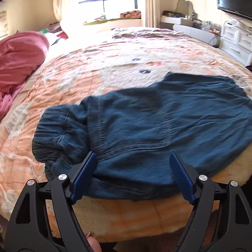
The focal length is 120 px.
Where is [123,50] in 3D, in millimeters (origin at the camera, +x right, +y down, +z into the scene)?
(-14, -358, 483)

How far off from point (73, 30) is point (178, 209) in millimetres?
2802

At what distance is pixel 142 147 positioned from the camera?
0.132m

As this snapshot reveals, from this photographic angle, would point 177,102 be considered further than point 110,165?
Yes

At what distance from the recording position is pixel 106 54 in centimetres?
46.3

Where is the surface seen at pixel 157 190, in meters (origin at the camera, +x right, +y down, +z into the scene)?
(0.032, 0.067, 0.107)

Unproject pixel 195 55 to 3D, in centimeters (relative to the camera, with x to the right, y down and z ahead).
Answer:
(31.7, -32.4, 41.0)

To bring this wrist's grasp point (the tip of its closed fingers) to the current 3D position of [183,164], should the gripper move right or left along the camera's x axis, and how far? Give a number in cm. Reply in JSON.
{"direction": "right", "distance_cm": 4.0}

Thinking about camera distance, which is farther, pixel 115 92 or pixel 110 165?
pixel 115 92

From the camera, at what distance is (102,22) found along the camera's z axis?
1.907 meters

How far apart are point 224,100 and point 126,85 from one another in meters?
0.236

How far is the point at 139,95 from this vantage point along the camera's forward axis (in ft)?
0.655

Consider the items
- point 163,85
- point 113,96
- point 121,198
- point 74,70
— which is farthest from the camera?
point 74,70

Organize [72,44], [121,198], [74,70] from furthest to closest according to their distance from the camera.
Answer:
1. [72,44]
2. [74,70]
3. [121,198]

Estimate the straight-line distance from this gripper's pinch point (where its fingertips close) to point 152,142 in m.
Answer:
0.029

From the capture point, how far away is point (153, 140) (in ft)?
0.468

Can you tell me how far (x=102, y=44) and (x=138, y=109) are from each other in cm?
68.4

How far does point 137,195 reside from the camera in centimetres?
10.5

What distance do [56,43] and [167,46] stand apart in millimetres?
1893

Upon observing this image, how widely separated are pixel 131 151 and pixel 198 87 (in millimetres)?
212

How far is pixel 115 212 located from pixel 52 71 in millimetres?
586

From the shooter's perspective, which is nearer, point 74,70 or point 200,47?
point 74,70

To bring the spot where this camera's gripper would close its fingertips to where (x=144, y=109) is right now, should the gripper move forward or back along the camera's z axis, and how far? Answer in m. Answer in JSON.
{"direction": "forward", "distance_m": 0.051}

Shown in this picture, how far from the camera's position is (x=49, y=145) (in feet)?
0.352

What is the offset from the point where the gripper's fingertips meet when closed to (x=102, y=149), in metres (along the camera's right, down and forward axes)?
(-0.033, -0.007, -0.005)

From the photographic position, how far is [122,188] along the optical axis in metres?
0.106

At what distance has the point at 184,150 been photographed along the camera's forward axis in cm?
13.8
